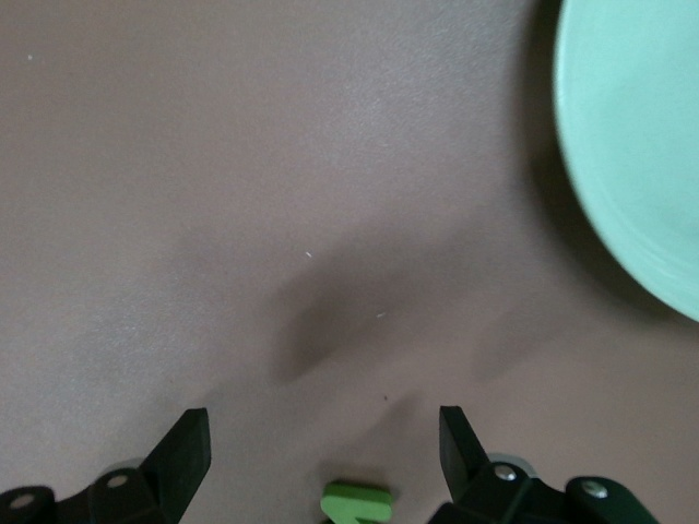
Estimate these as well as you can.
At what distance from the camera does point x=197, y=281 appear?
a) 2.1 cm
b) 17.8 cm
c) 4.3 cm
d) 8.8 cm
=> b)
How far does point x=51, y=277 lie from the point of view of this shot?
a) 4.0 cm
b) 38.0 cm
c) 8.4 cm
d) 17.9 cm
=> d)
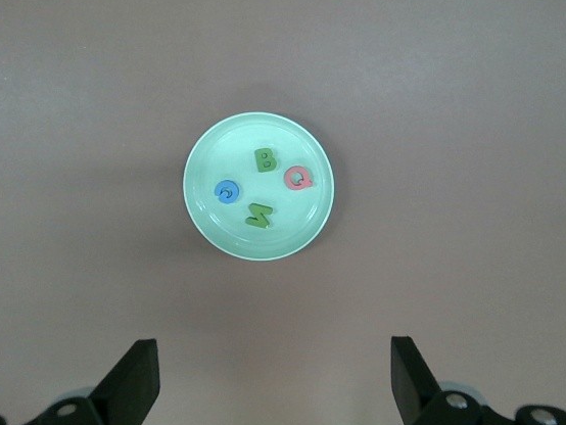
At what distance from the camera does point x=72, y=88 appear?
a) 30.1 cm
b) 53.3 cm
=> b)
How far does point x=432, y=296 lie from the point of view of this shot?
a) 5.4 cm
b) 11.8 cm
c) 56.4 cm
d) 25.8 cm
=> c)
